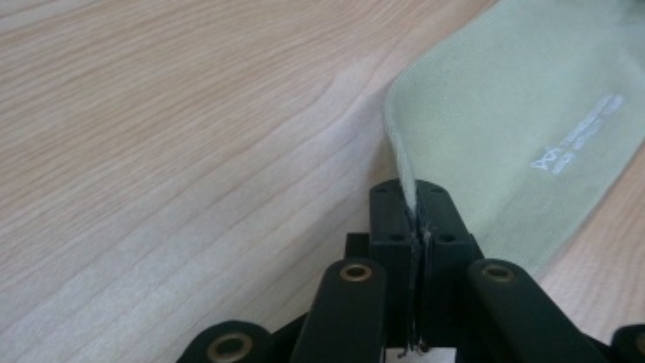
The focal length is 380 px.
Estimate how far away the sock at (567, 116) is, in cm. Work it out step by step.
Actual span: about 7.4 cm
Endpoints: (467, 26), (623, 166)
Span in the image = sqrt((623 - 467)^2 + (166 - 26)^2) = 210 px
Distance = focal length * actual span / span in the image = 380 * 7.4 / 210 = 13.4 cm
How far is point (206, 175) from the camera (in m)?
0.11
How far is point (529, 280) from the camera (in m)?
0.07
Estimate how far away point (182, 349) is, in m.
0.10
